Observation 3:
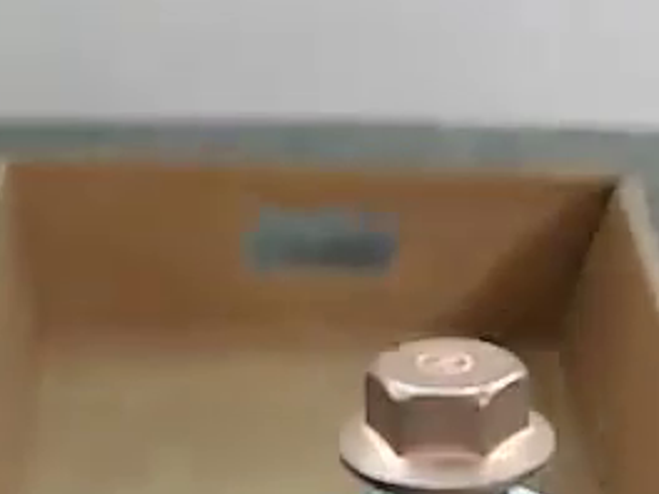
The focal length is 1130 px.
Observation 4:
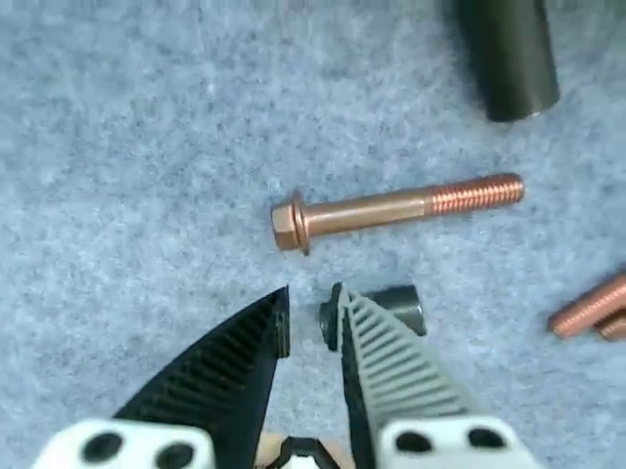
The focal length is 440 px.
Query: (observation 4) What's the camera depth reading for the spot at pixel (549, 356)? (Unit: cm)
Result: 16.1
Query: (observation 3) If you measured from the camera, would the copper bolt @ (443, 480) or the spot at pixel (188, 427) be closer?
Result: copper bolt @ (443, 480)
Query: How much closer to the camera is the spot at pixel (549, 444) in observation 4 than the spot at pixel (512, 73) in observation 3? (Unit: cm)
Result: 26.6
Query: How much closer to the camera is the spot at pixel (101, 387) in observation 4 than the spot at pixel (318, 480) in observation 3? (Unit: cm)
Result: 14.8
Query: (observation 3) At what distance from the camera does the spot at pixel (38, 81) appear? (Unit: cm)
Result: 42.8
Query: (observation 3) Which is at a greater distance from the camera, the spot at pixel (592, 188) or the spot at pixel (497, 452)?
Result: spot at pixel (592, 188)
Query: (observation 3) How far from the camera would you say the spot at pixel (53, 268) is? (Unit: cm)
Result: 34.2
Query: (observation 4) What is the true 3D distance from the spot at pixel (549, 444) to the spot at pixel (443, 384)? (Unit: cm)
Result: 13.7
